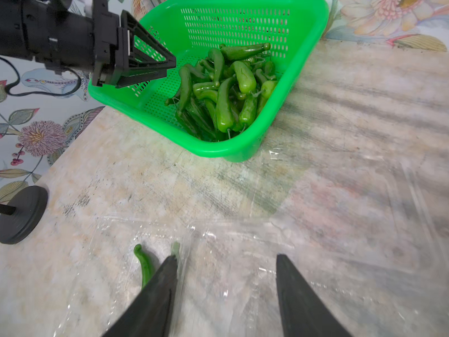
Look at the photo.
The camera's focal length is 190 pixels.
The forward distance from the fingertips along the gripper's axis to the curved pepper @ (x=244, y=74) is 205 mm.
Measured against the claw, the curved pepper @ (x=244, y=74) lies right.
